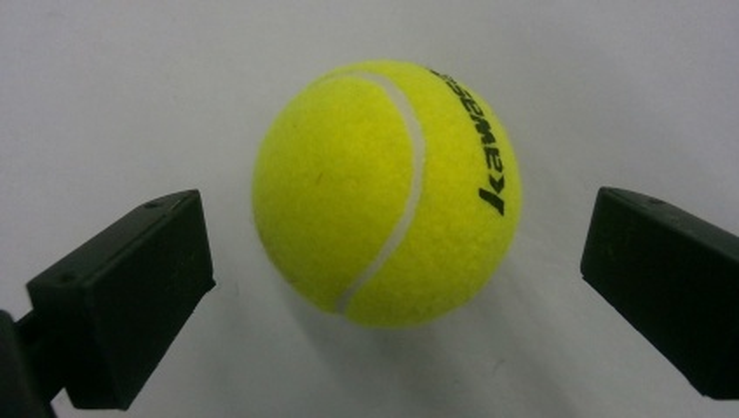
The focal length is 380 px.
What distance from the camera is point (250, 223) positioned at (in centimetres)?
13.1

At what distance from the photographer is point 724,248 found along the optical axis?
2.47 inches

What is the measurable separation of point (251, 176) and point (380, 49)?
6.7 centimetres

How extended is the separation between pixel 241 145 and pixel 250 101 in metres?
0.017

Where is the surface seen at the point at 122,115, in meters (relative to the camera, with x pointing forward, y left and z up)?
(0.137, 0.089, 0.034)

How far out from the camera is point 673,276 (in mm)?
69

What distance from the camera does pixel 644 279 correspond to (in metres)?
0.075

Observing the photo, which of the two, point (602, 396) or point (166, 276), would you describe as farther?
point (602, 396)

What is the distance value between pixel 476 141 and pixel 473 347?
0.081 m

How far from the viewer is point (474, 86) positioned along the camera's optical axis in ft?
0.455

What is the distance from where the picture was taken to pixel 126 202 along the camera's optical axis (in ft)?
0.433

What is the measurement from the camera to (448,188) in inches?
2.81

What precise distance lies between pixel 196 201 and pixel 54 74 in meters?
0.106

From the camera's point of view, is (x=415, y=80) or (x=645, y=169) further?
(x=645, y=169)

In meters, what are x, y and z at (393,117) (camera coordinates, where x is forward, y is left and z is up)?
(0.073, -0.005, 0.018)

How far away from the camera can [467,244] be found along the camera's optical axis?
0.245 ft
